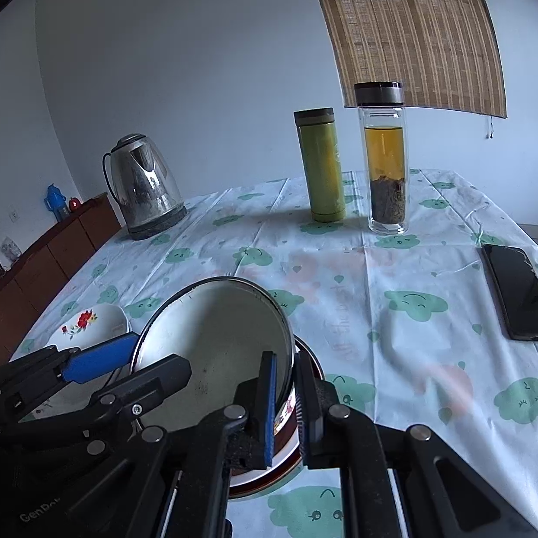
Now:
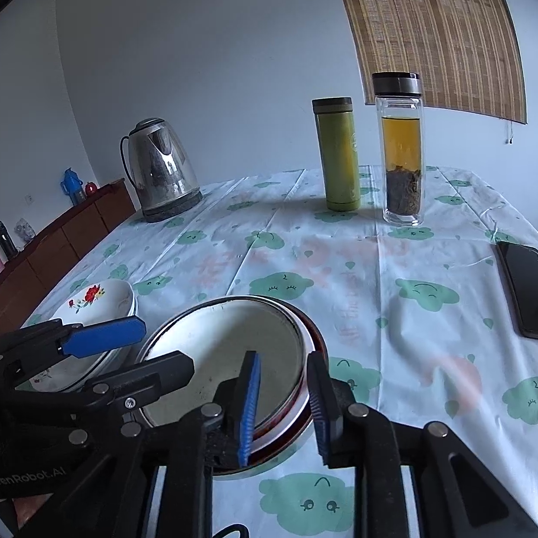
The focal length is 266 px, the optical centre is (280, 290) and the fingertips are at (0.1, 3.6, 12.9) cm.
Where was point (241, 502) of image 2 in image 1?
[252, 517]
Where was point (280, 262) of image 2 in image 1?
[269, 279]
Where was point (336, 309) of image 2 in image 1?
[327, 325]
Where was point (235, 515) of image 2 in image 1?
[247, 529]
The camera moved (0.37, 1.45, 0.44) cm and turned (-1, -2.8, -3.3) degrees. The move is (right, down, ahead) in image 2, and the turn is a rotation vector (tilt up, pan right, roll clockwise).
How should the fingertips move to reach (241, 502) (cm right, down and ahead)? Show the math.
Match in image 1: (252, 517)
Lens distortion: too large to triangulate
Estimated depth ≈ 13.1 cm
Right of the camera ≈ -2.5 cm
Down from the camera ≈ 13.8 cm
Offset = (right, down, depth) − fingertips = (-2.5, 13.8, 13.1) − (0.1, 3.6, 12.9) = (-2.6, 10.2, 0.2) cm
Would closing now pinch that exact spot? no
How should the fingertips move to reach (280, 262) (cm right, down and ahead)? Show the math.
Match in image 1: (269, 279)
Lens distortion: small
With the camera's turn undone = (269, 279) rotated by (1, 2.8, 3.3) degrees = (283, 274)
Shift in y = 274 − 262 = 12 px
Pixels from centre = 274 − 290 = -16 px
Depth = (focal length × move down − pixels from centre × move ahead) ÷ shift = (266 × 1.45 − (-16) × 0.44) ÷ 12 = (385.7 − (-7.04)) ÷ 12 = 392.74 ÷ 12 = 32.7 cm
Right of the camera = (x − centre x) × depth ÷ focal length = (280 − 280) × 32.7 ÷ 266 = 0.0 cm
Down from the camera = (y − centre y) × depth ÷ focal length = (262 − 290) × 32.7 ÷ 266 = -3.4 cm
Offset = (right, down, depth) − fingertips = (0.0, -3.4, 32.7) − (0.1, 3.6, 12.9) = (-0.1, -7.0, 19.8) cm
Would closing now pinch that exact spot? no
